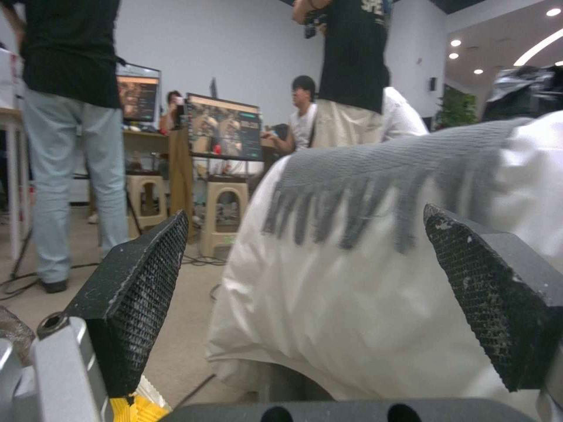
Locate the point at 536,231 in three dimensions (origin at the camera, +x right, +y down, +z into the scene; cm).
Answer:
(23.0, 1.5, 25.7)

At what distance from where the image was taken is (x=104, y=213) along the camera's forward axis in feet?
5.085

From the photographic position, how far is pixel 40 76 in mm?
1243

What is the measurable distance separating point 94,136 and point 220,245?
943mm

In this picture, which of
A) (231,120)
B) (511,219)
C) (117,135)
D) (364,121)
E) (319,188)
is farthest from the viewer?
(231,120)

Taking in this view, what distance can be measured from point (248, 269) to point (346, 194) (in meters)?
0.262

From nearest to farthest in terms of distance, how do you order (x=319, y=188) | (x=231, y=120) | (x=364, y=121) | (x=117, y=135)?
(x=319, y=188)
(x=364, y=121)
(x=117, y=135)
(x=231, y=120)

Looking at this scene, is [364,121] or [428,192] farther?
[364,121]

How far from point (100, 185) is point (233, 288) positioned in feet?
4.168

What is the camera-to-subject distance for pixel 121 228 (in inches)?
63.08

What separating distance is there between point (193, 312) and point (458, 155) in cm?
109.2

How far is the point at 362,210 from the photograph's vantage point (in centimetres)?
41.2

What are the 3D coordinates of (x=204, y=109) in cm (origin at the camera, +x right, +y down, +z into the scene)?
(-60.0, -58.1, 220.7)

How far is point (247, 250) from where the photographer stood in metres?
0.617

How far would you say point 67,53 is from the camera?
1.281 metres

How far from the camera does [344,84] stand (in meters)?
1.073

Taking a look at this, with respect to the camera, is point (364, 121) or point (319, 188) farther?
point (364, 121)

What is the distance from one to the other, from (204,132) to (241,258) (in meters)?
1.704

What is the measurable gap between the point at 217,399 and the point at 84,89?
124.1cm

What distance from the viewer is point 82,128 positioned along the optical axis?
4.632 feet

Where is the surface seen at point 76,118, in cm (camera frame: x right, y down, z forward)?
(-100.0, -33.5, 137.8)

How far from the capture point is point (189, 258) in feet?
6.070

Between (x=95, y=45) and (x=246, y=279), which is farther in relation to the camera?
(x=95, y=45)
